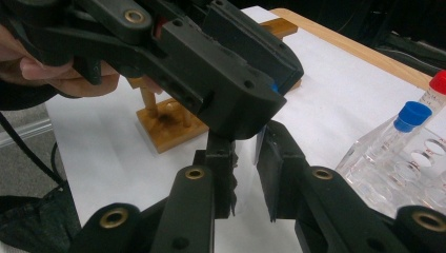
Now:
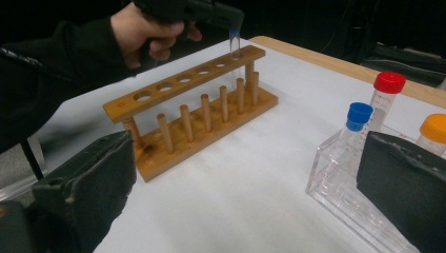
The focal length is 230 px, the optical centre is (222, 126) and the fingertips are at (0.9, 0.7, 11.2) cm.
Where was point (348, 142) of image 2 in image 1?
[385, 140]
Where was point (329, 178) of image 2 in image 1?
[353, 173]
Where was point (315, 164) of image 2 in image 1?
[345, 157]
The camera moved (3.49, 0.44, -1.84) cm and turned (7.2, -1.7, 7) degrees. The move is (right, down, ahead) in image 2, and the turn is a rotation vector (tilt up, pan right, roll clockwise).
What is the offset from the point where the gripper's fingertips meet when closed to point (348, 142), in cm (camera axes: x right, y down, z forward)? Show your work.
Match in image 1: (385, 140)
Lens distortion: small
Without the rotation = (385, 140) rotated by (-7.2, 1.7, -7) degrees = (400, 149)
Disparity in x = 400 - 348 = 52 px
Pixels from centre = 400 - 222 = 178 px
Depth = (focal length × move right - pixels from centre × move ahead) / disparity = (230 × 3.49 - 178 × (-1.84)) / 52 = (802.7 - (-327.52)) / 52 = 1130.22 / 52 = 21.7 cm
Right of the camera = (x - centre x) × depth / focal length = (348 - 222) × 21.7 / 230 = 11.9 cm
Down from the camera = (y - centre y) × depth / focal length = (142 - 126) × 21.7 / 230 = 1.5 cm
Offset = (right, down, depth) - fingertips = (11.9, 1.5, 21.7) - (0.9, 0.7, 11.2) = (11.0, 0.8, 10.5) cm
Between the fingers? no
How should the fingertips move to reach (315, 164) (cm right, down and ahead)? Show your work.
Match in image 1: (345, 157)
Lens distortion: small
Without the rotation = (345, 157) rotated by (-7.2, 1.7, -7) degrees = (361, 171)
Disparity in x = 361 - 315 = 46 px
Pixels from centre = 361 - 222 = 139 px
Depth = (focal length × move right - pixels from centre × move ahead) / disparity = (230 × 3.49 - 139 × (-1.84)) / 46 = (802.7 - (-255.76)) / 46 = 1058.46 / 46 = 23.0 cm
Right of the camera = (x - centre x) × depth / focal length = (315 - 222) × 23.0 / 230 = 9.3 cm
Down from the camera = (y - centre y) × depth / focal length = (164 - 126) × 23.0 / 230 = 3.8 cm
Offset = (right, down, depth) - fingertips = (9.3, 3.8, 23.0) - (0.9, 0.7, 11.2) = (8.4, 3.1, 11.8) cm
Between the fingers? no
